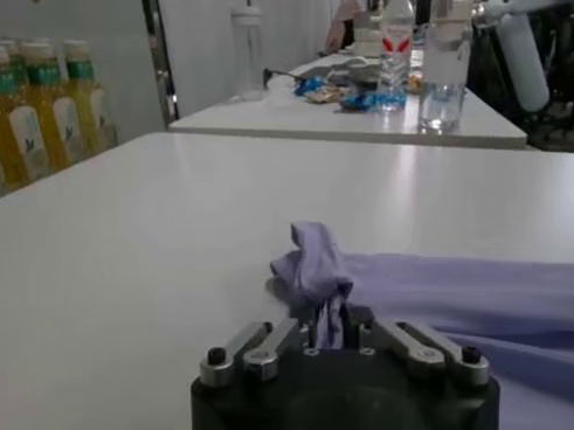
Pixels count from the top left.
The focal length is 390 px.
Distance from camera to the point at (61, 75): does it exceed 200 cm? Return JSON.
=> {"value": false}
Distance from camera to the point at (192, 40): does it exceed 100 cm? Return JSON.
=> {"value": true}
Distance from camera to the point at (249, 101): does it exceed 200 cm? Return JSON.
=> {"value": false}
Distance from camera to the point at (174, 212): does it exceed 70 cm? Return JSON.
=> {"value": false}
